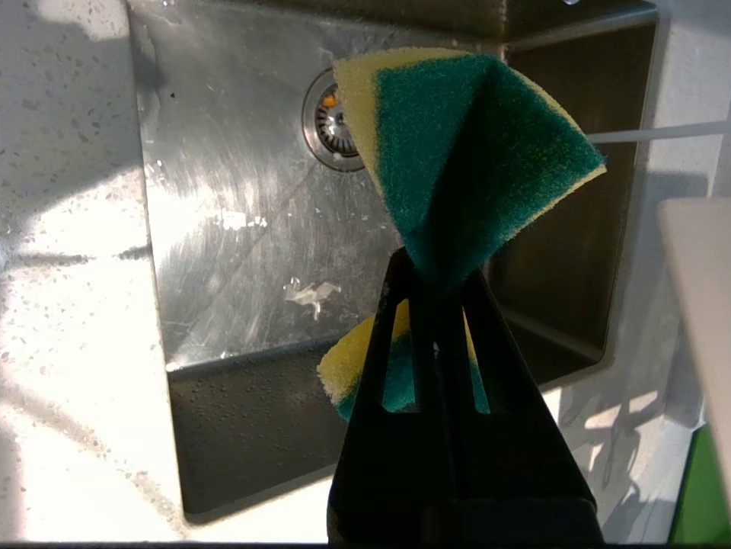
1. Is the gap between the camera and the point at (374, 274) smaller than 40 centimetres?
No.
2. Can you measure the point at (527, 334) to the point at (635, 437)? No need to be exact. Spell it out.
Twenty-two centimetres.
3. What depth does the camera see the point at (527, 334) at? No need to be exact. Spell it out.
Sixty-eight centimetres.
